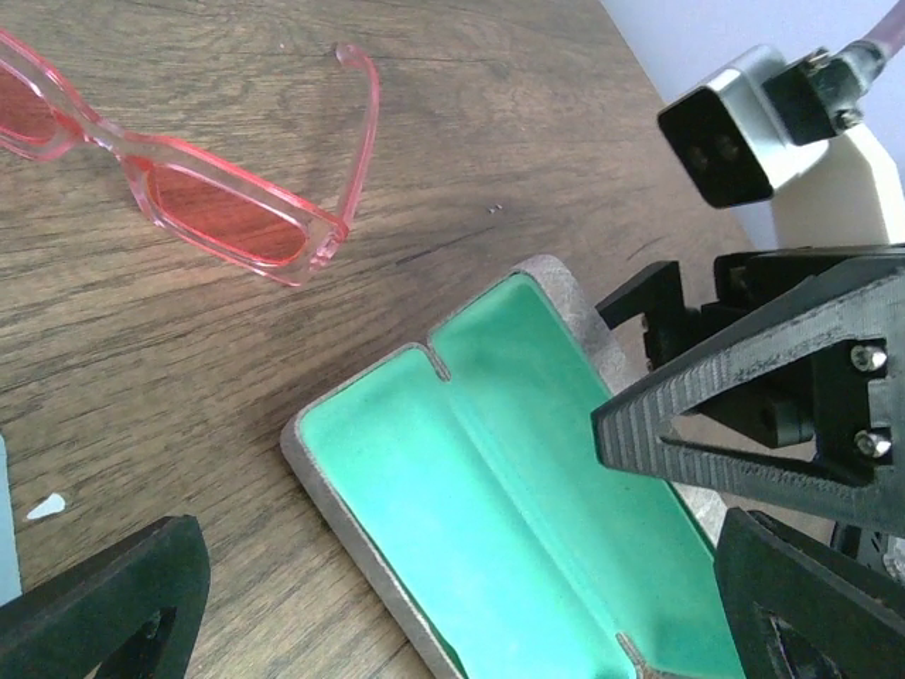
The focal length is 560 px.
distance, fingertips to the tiny white crumb near column 54, row 502: 11.5 centimetres
